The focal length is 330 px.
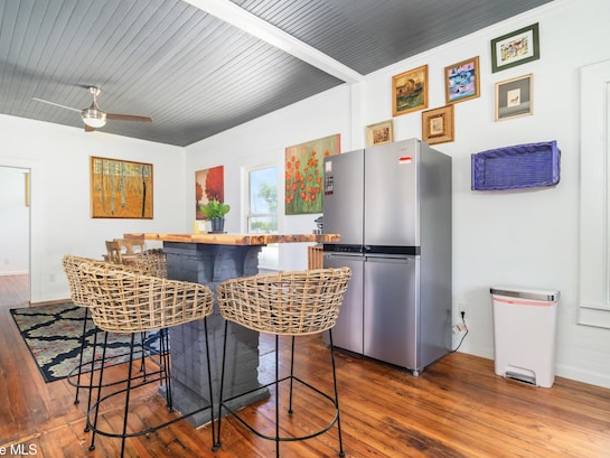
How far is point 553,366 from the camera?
2.30 metres

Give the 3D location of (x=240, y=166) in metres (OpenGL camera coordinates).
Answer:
(-1.03, 0.99, -5.15)

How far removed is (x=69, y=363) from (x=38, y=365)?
0.75 feet

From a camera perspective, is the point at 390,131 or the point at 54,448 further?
the point at 390,131

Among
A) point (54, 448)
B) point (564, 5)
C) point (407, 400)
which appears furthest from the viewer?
point (564, 5)

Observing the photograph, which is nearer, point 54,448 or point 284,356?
point 54,448

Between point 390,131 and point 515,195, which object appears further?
point 390,131

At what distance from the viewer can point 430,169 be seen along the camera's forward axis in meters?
2.58

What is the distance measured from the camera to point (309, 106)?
4.16 m

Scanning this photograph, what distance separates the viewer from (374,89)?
3.50m

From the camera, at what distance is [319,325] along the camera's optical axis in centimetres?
141

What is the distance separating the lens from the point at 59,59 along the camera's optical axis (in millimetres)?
3107

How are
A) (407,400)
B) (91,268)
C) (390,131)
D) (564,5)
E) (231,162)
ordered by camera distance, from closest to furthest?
(91,268), (407,400), (564,5), (390,131), (231,162)

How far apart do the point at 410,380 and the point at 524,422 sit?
684 millimetres

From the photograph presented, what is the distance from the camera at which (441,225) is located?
9.05ft

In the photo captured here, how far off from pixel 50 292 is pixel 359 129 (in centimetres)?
518

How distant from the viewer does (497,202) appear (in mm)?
2722

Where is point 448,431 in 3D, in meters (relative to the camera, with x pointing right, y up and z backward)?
(0.74, -1.05, -1.72)

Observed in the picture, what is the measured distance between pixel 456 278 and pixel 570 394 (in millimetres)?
1061

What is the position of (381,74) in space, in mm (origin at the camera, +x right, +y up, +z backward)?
(777, 1588, -3425)

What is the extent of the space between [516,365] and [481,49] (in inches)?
98.0

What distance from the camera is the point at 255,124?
4.92 meters

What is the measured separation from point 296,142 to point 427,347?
2.91 metres
